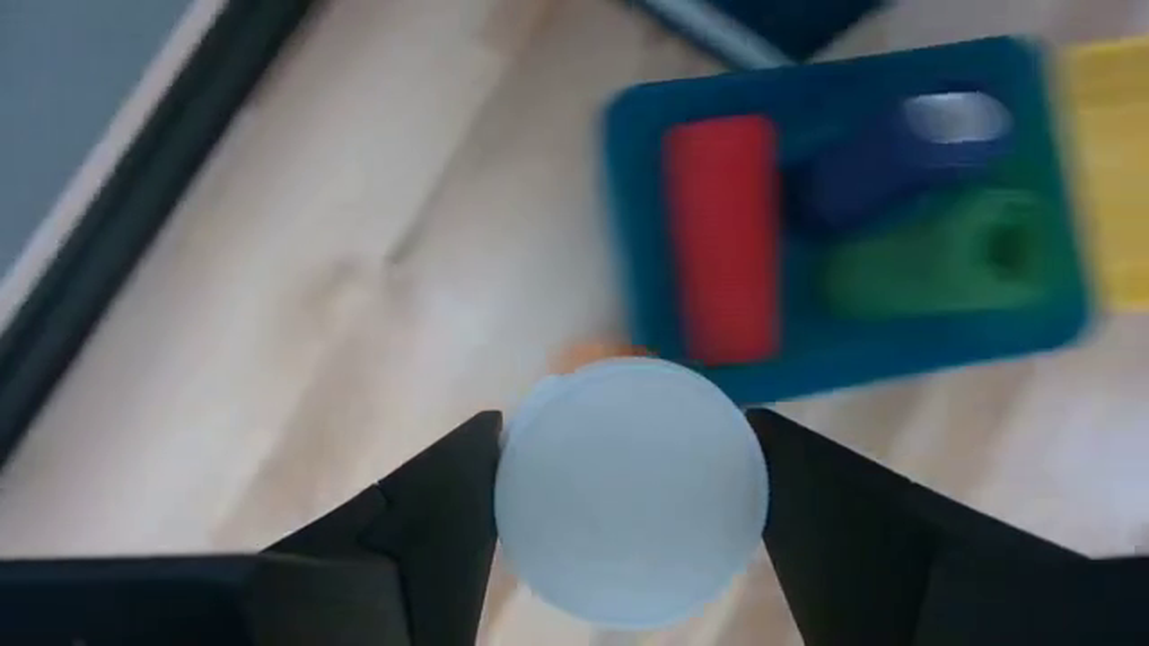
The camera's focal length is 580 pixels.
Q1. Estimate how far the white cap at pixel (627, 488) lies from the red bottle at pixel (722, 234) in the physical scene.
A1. Best guess: 17.5 centimetres.

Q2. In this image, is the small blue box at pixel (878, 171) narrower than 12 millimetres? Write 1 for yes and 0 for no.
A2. 0

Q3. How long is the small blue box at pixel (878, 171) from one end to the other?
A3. Around 8.8 centimetres long.

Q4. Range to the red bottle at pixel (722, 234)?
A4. That's 24.5 centimetres.

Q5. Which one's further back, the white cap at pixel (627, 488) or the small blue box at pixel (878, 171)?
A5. Farther: the small blue box

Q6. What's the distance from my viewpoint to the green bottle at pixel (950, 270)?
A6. 19.1 centimetres, roughly.

